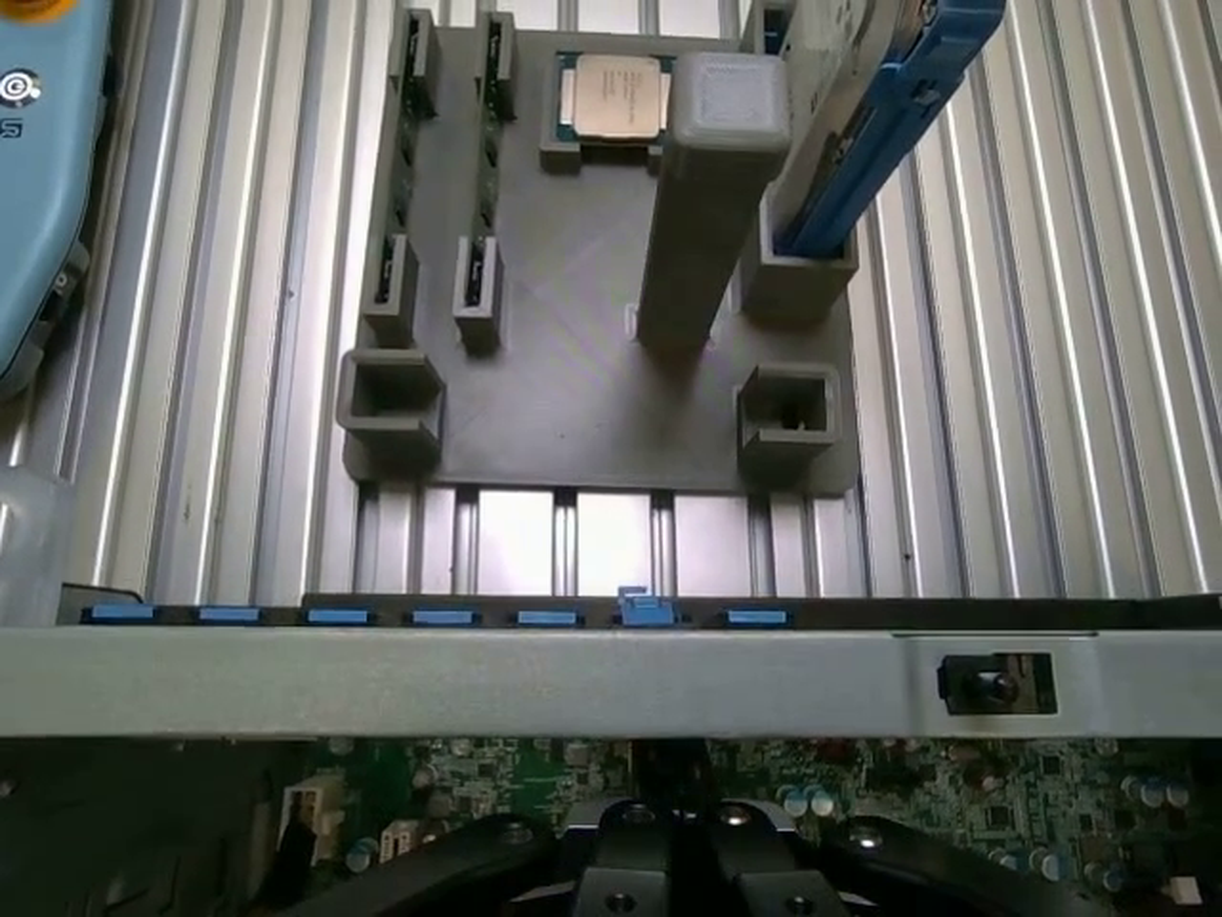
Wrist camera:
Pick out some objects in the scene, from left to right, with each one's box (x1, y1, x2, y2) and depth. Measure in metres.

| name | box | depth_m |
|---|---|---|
| silver metal server chassis | [0, 0, 1222, 737] | 0.338 |
| green circuit board | [311, 739, 1211, 900] | 0.260 |
| cpu processor chip | [561, 53, 668, 141] | 0.327 |
| blue hard drive caddy | [775, 0, 1006, 258] | 0.202 |

